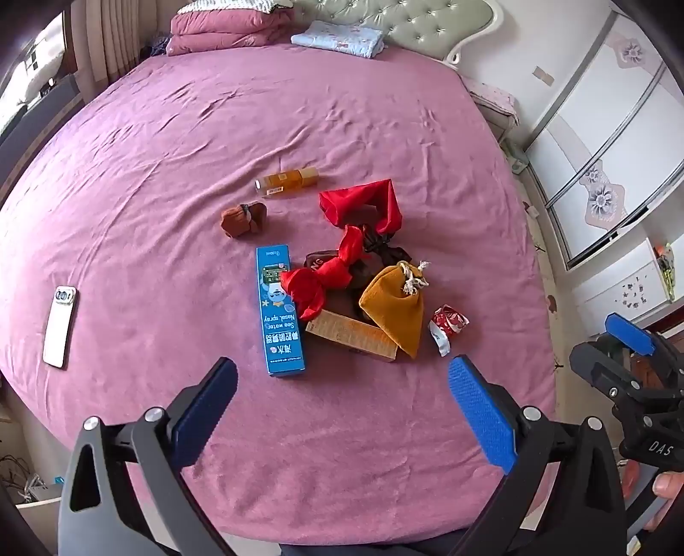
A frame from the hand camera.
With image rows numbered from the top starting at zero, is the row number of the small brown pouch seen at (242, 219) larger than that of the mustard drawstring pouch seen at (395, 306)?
no

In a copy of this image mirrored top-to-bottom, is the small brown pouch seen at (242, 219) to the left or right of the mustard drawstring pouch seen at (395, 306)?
left

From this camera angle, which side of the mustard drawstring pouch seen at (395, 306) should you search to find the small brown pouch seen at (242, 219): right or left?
left

